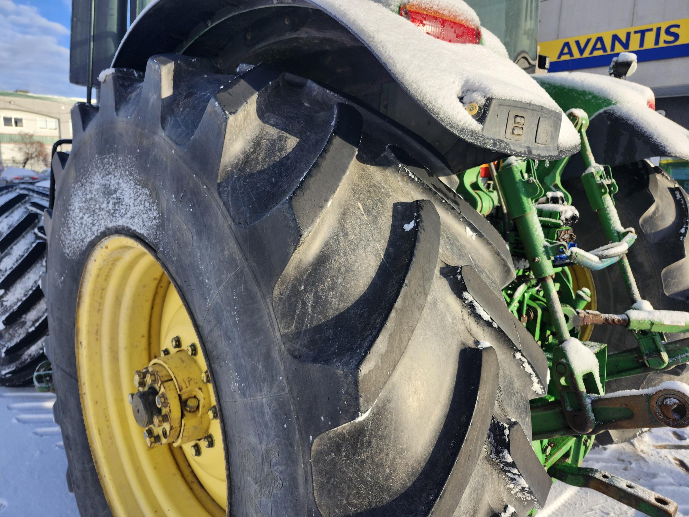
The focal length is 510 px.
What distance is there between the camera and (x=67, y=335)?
4.72ft

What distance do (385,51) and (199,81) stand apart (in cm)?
47

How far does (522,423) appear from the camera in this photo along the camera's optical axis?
3.01 feet

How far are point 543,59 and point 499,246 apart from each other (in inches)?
67.9

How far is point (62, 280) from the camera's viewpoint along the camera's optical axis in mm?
1422

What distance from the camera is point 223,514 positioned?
4.47 ft

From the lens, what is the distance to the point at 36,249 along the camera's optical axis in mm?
2406

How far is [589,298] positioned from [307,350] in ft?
4.80

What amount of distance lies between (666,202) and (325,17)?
64.2 inches

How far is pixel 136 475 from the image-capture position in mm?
1427

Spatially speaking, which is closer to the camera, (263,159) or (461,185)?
(263,159)

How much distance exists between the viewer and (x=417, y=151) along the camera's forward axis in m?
1.02

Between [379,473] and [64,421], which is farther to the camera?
[64,421]

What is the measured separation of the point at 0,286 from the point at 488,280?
236 cm

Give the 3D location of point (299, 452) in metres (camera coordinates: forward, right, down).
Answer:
(0.77, -0.07, 0.29)

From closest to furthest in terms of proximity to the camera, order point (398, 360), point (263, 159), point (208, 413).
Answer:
point (398, 360)
point (263, 159)
point (208, 413)

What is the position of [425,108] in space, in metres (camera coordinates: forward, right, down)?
(0.79, 0.13, -0.23)

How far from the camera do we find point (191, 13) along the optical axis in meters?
1.19

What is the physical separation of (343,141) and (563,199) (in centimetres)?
116

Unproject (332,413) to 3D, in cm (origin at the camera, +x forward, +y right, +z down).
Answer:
(72, -2, 22)

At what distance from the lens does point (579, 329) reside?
2.04 m

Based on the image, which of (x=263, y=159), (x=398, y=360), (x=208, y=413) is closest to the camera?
(x=398, y=360)

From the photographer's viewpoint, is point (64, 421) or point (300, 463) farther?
point (64, 421)
